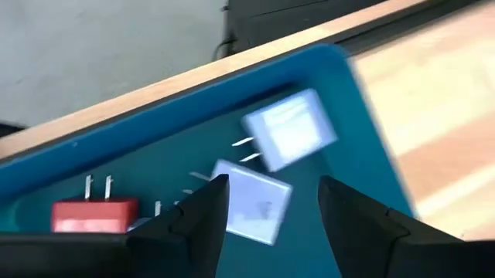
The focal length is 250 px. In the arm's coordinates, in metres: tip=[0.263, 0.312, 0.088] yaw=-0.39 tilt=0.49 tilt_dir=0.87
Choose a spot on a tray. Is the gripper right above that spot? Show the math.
Tray: pixel (194, 104)
Spot straight below the gripper: (248, 179)
Error right in the image ≈ -0.037 m
Error up in the image ≈ 0.046 m
Image right, in the arm's axes = (cos(yaw), sin(yaw)) = (cos(-0.39), sin(-0.39)) = (0.925, -0.380)
Image up, in the arm's axes = (-sin(yaw), cos(yaw)) = (0.380, 0.925)
Move = error right × image right + error up × image up = -0.037 × (0.925, -0.380) + 0.046 × (0.380, 0.925) = (-0.017, 0.057) m
Target = tip + move = (0.263, 0.312) + (-0.017, 0.057) = (0.246, 0.369) m
Length of the move = √((-0.017)² + 0.057²) = 0.059 m
Lined up (within 0.02 m)? 0.059 ≥ 0.02, so no
